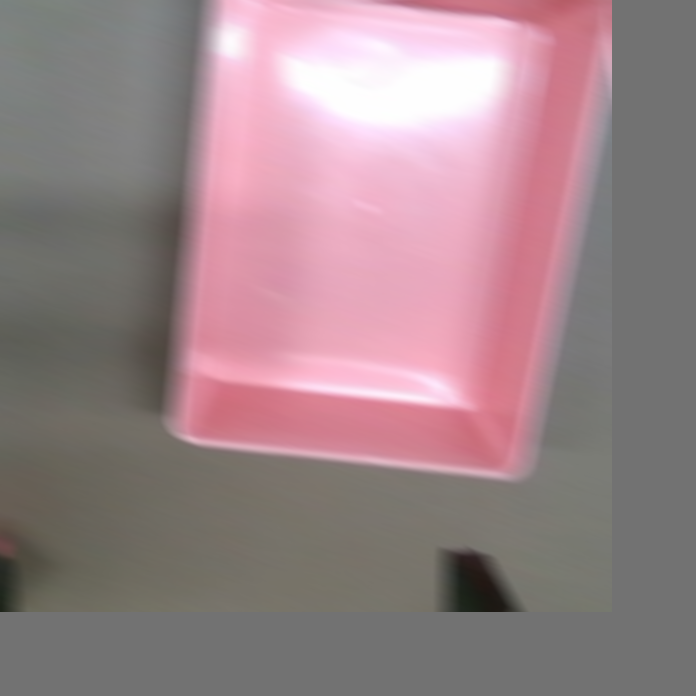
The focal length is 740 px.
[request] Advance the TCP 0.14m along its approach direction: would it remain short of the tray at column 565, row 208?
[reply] Yes
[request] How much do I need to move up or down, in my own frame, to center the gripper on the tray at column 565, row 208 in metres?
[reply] 0.079 up
